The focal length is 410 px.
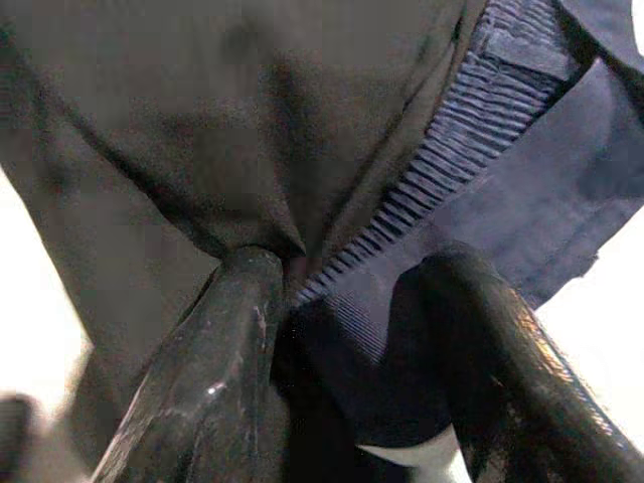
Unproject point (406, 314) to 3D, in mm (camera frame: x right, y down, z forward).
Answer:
(19, 18, 97)

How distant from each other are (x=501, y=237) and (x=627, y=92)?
0.184ft

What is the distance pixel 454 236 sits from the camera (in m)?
0.105

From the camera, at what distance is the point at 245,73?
0.088m

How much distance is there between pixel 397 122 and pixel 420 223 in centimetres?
2.6

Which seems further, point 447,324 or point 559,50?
point 559,50

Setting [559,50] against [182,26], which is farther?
[559,50]

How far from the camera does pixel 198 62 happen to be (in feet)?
0.289

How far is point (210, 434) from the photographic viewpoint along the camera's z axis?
5.3 cm

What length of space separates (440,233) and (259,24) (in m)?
0.064

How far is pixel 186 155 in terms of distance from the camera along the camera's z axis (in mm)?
95

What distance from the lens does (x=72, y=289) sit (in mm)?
98

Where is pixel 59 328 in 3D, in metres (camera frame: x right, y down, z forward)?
(-0.068, 0.023, 0.103)

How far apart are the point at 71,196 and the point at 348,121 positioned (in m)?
0.068

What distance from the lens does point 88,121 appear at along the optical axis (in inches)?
3.72

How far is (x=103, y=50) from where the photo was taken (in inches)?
3.53

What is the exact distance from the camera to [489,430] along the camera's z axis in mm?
60

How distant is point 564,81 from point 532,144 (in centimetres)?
1.9

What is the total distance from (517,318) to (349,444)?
0.193 ft

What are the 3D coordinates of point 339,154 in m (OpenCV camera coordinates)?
(0.003, -0.019, 0.095)

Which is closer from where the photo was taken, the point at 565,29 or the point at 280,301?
the point at 280,301
